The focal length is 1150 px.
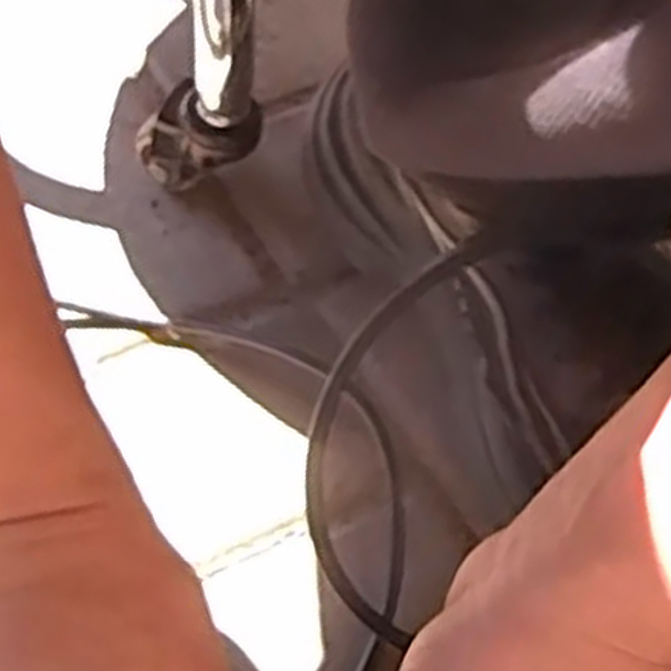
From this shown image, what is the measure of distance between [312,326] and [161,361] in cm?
6.3

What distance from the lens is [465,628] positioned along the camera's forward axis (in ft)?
0.874

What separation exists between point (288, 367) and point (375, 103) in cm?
17.0

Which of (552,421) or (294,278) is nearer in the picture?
(552,421)

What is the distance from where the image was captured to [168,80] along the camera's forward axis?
1.834ft

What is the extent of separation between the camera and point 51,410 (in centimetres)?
26.9

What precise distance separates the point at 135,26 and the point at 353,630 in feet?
1.291

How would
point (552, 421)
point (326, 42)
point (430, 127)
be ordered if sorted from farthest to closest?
point (326, 42)
point (552, 421)
point (430, 127)

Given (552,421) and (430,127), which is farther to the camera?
(552,421)

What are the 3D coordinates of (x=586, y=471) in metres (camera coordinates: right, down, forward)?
(0.059, 0.032, 0.271)

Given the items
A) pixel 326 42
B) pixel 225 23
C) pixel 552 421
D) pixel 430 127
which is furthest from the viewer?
pixel 326 42

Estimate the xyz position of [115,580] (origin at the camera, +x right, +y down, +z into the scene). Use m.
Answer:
(-0.052, 0.057, 0.261)

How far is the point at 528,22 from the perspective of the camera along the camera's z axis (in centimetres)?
27.2

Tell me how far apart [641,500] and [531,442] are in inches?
5.18

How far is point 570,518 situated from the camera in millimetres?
263

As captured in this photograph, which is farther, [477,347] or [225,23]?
[225,23]

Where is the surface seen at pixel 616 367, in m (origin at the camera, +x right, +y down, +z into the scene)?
(0.090, 0.011, 0.376)

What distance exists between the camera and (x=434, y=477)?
1.405 feet

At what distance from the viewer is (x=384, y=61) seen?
1.010ft

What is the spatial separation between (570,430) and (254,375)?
0.135 meters

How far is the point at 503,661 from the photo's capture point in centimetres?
25.8

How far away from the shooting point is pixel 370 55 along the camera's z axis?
1.037ft

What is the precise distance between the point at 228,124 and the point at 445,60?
195 millimetres
